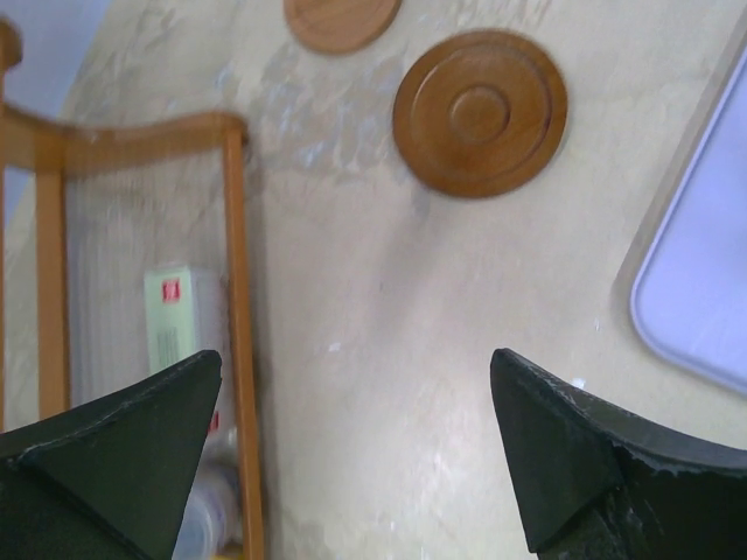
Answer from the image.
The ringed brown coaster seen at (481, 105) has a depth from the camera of 11.4 in.
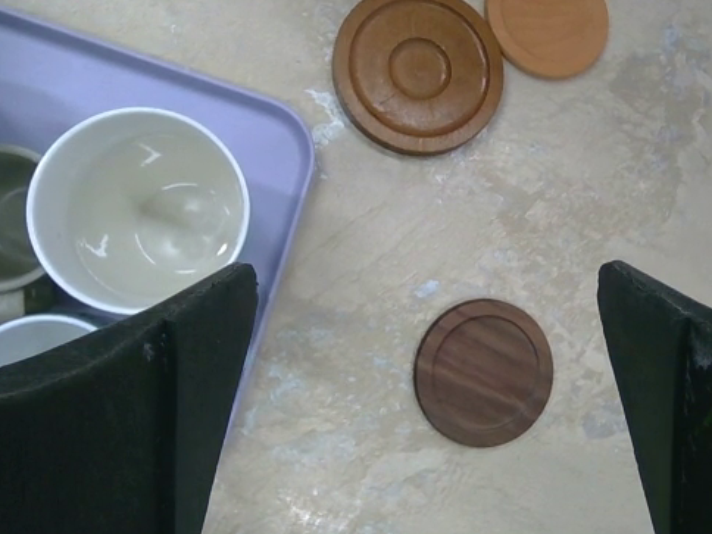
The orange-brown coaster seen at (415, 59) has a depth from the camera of 14.5 in.
